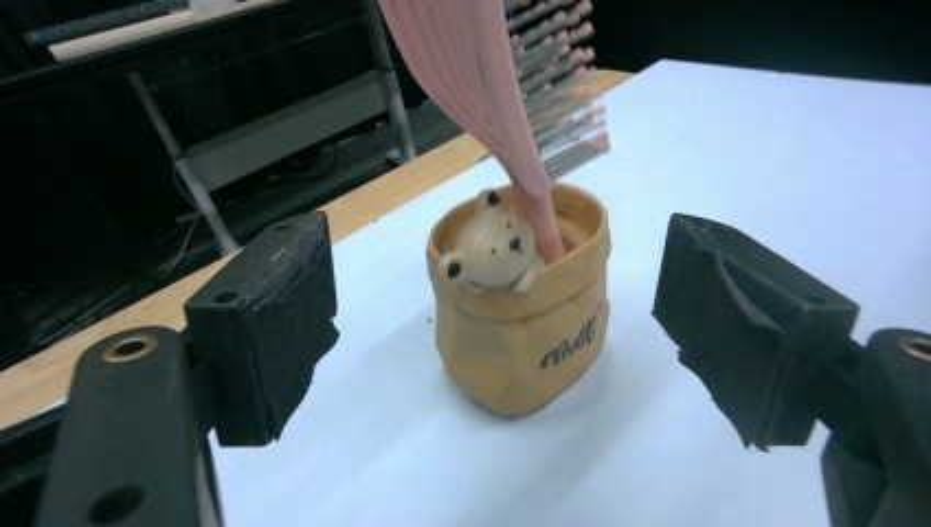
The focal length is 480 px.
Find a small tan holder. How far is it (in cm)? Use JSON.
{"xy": [523, 319], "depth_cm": 18.2}
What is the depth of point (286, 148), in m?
1.65
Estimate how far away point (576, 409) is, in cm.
21.6
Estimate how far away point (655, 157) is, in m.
0.38
